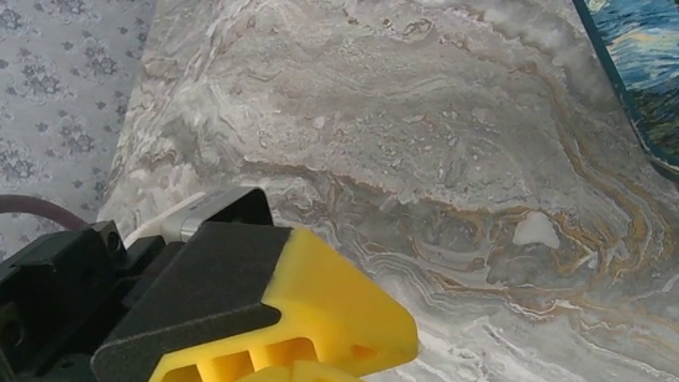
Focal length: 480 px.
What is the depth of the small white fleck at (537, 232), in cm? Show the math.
True span ≈ 1.7 cm
Edges: (536, 244), (539, 211)
Apparent span = sqrt((539 - 536)^2 + (244 - 211)^2) = 33 px
Depth = focal length * true span / apparent span = 480 * 1.7 / 33 = 24.7 cm
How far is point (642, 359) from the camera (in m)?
0.19
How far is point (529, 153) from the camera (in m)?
0.25
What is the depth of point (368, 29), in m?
0.35
